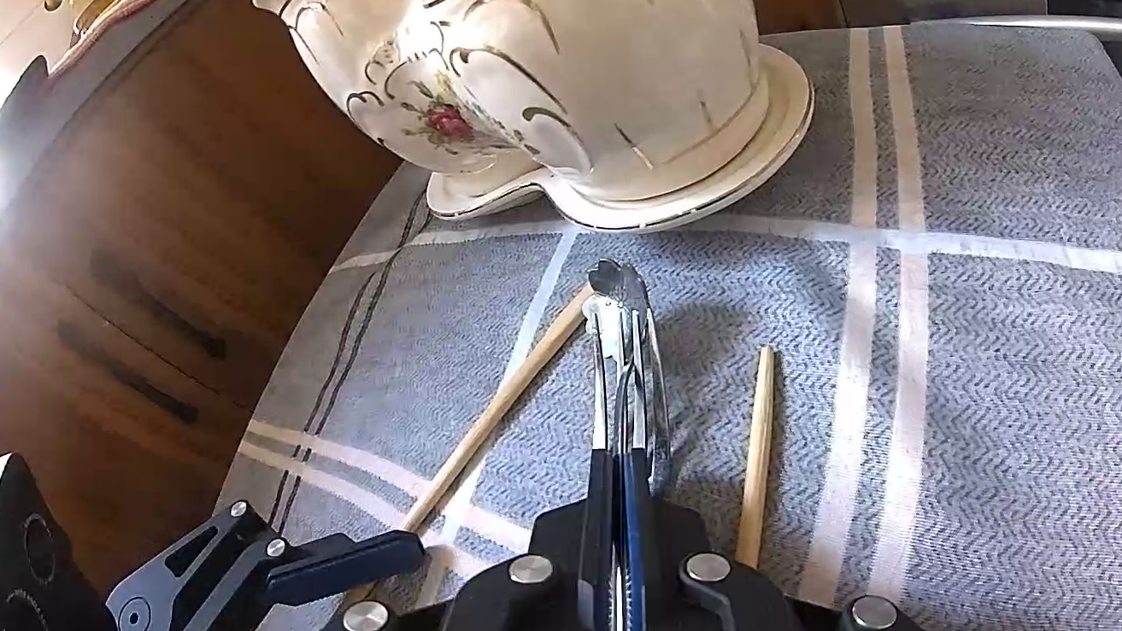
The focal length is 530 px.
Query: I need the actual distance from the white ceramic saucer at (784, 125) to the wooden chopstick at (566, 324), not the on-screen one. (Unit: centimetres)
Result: The wooden chopstick at (566, 324) lies at a distance from the white ceramic saucer at (784, 125) of about 9.4 centimeters.
